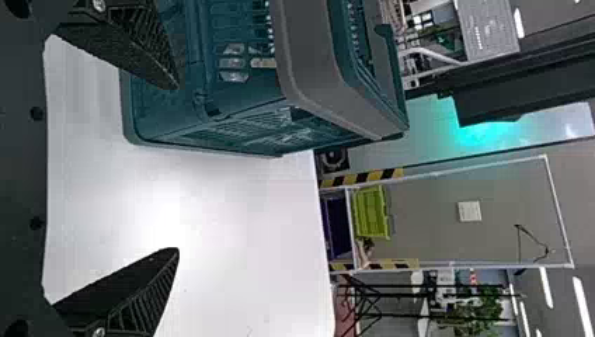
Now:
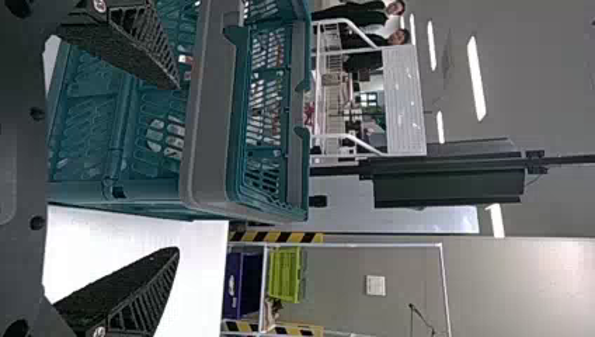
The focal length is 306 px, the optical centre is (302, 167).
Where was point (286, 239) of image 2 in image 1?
[365, 179]
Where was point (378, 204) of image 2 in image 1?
[464, 121]
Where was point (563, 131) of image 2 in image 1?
out of view
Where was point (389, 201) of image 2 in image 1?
[477, 115]
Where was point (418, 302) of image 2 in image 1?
[524, 222]
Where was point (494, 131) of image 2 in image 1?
out of view
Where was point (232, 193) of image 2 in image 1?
[347, 68]
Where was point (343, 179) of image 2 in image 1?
[415, 103]
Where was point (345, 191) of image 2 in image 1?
[420, 118]
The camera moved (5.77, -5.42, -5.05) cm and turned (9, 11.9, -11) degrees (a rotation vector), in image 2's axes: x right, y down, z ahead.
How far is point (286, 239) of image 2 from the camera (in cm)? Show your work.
Match in image 1: (365, 179)
Lens distortion: small
Without the rotation = (365, 179) rotated by (-9, -11.9, 11) degrees = (293, 233)
Disparity in x = 293 - 286 = 7 px, too small to triangulate
Depth ≈ 227.9 cm
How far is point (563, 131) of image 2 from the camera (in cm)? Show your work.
Match in image 1: out of view, so can't triangulate
Depth ≈ 257.1 cm
